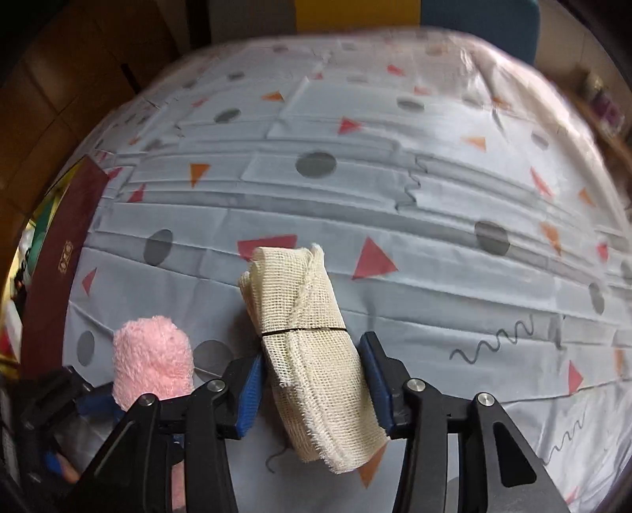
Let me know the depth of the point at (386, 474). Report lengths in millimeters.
Around 91 mm.
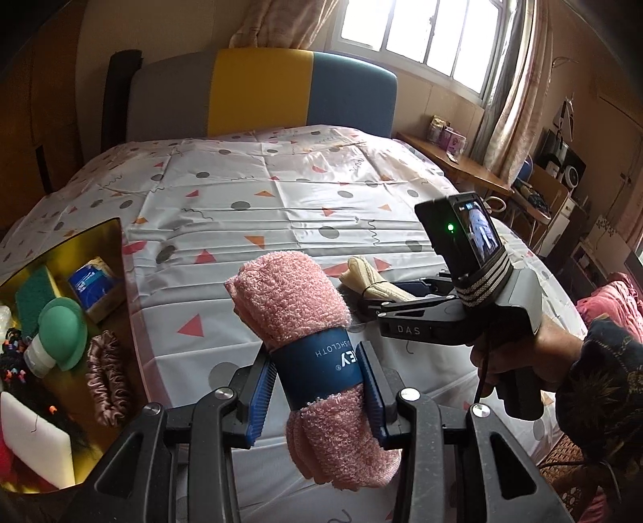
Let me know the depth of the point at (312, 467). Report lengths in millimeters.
Around 79 mm.
